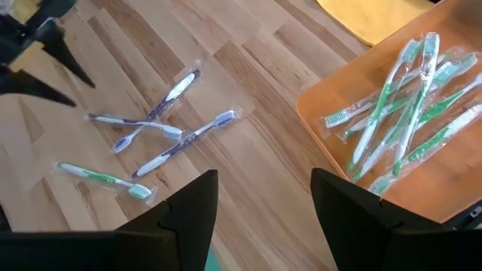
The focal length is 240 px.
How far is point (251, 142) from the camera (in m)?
0.351
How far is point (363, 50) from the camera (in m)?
0.345
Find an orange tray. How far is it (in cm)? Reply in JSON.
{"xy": [439, 189], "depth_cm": 29.1}
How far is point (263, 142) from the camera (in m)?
0.347
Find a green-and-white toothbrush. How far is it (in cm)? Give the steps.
Pixel: (407, 56)
Opposite edges: (347, 166), (415, 41)
Apparent span = √((415 - 347)² + (166 - 41)²) = 142 px
Real span ≈ 17.8 cm
Distance = focal length · real span / apparent span = 240 · 17.8 / 142 = 30.1 cm
